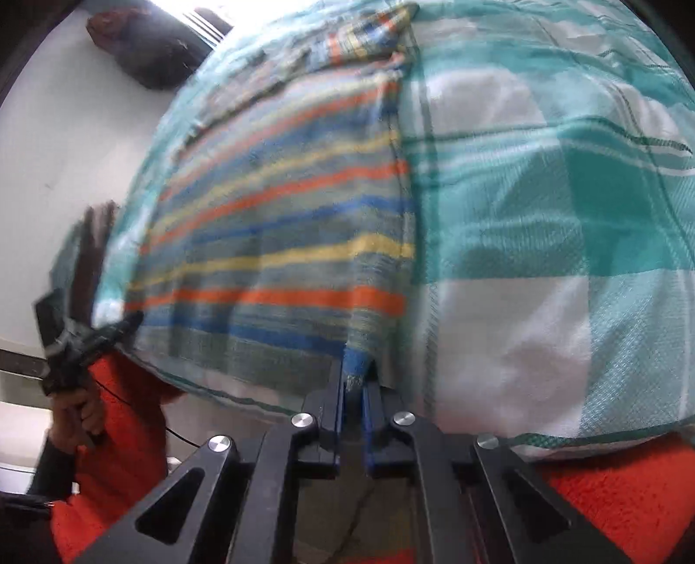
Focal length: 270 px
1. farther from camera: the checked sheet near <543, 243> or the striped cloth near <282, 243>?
Looks like the striped cloth.
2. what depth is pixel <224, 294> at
Pixel <224, 294> sits about 0.180 m away.
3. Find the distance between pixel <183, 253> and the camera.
Its depth is about 0.234 m.
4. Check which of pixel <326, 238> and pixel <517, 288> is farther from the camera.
My answer is pixel <326, 238>.
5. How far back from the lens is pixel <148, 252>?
Roughly 0.298 m from the viewpoint.
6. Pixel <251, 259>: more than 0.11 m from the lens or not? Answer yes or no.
Yes
